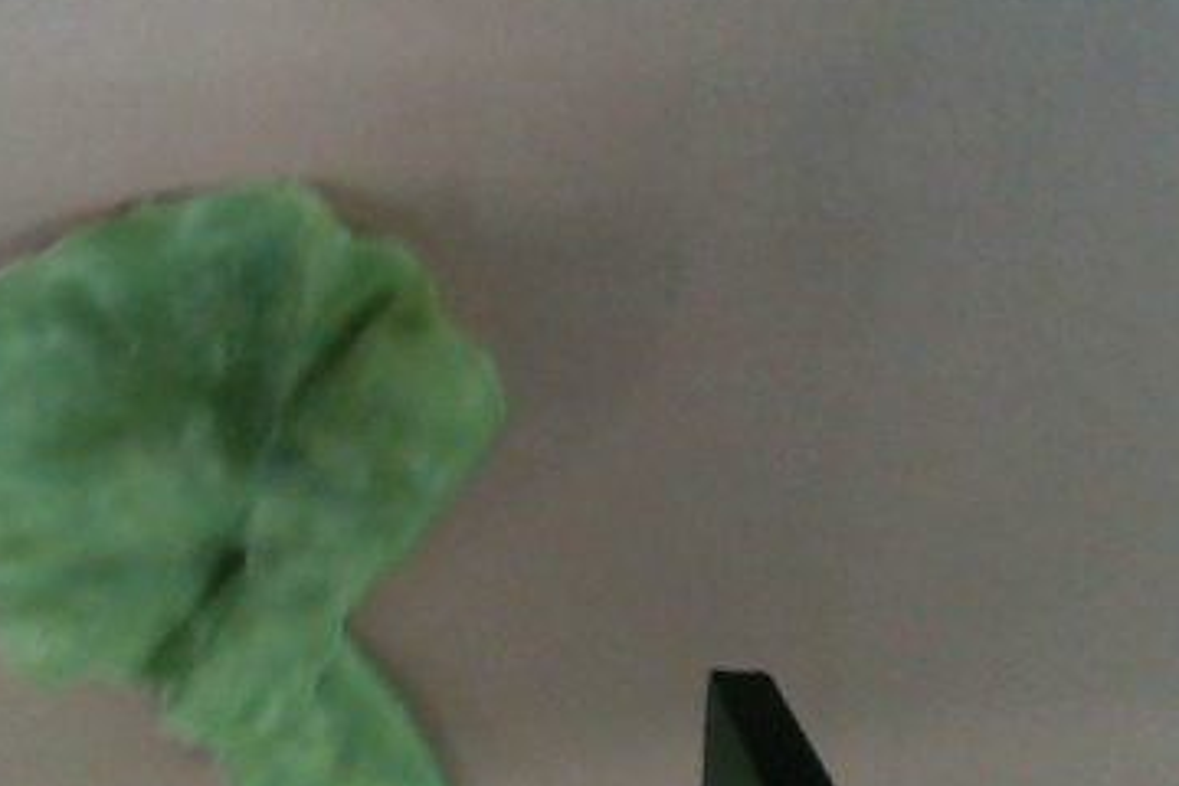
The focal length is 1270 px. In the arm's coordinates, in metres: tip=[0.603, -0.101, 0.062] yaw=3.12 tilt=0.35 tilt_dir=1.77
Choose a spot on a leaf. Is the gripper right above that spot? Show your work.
Leaf: at (211, 404)
Going straight down, the gripper lands at: (324, 505)
Gap right in the image ≈ -0.018 m
Gap up in the image ≈ 0.015 m
Image right, in the arm's axes = (cos(yaw), sin(yaw)) = (cos(3.12), sin(3.12)) = (-1.000, 0.022)
Image up, in the arm's axes = (-sin(yaw), cos(yaw)) = (-0.022, -1.000)
Move = gap right × image right + gap up × image up = -0.018 × (-1.000, 0.022) + 0.015 × (-0.022, -1.000) = (0.018, -0.015) m
Target = tip + move = (0.603, -0.101) + (0.018, -0.015) = (0.621, -0.116) m
Distance to move = √(0.018² + (-0.015)²) = 0.023 m
Lined up (within 0.02 m)? 0.023 ≥ 0.02, so no
